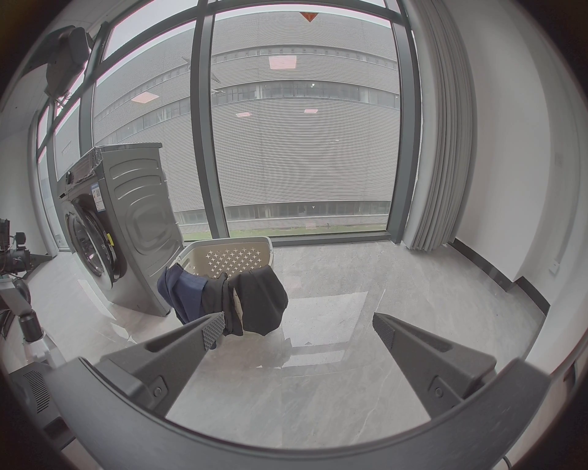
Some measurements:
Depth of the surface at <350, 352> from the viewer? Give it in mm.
Approximately 516 mm.
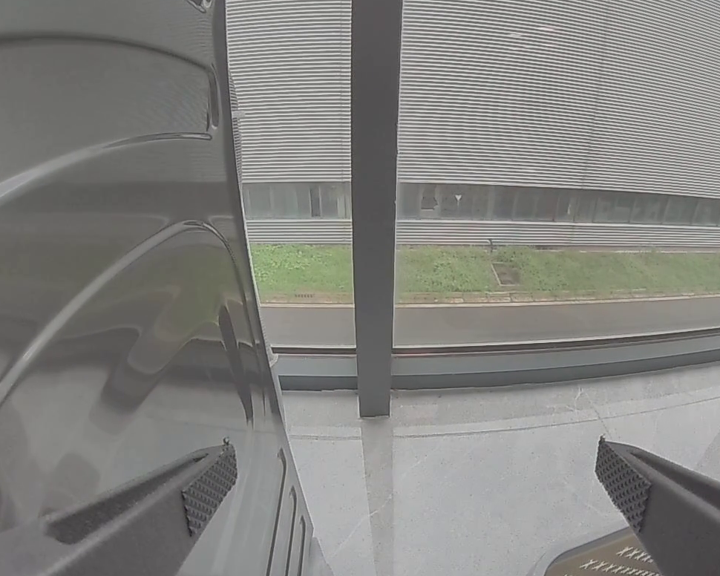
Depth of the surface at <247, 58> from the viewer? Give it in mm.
Approximately 590 mm.
